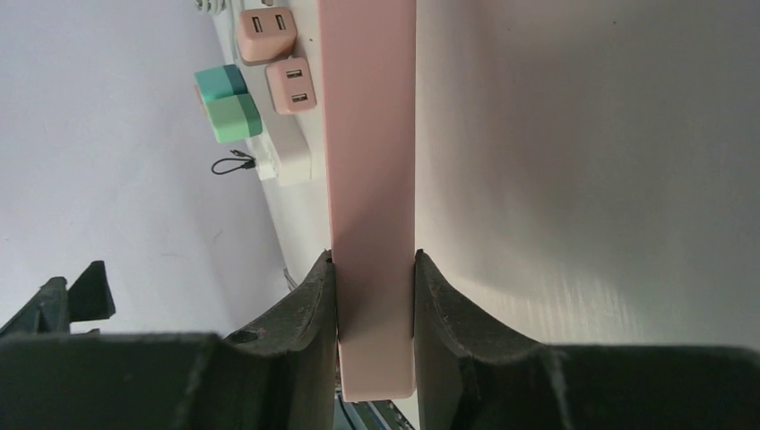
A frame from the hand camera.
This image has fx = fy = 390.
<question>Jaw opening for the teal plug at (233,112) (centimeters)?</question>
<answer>Something like 4.7 centimeters.</answer>
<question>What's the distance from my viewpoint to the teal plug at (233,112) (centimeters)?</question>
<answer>Depth: 38.2 centimeters.</answer>
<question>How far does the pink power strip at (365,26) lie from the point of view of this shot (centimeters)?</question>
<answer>It's roughly 10.0 centimeters from the lens.</answer>
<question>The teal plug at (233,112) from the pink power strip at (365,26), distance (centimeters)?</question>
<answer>roughly 32.1 centimeters</answer>
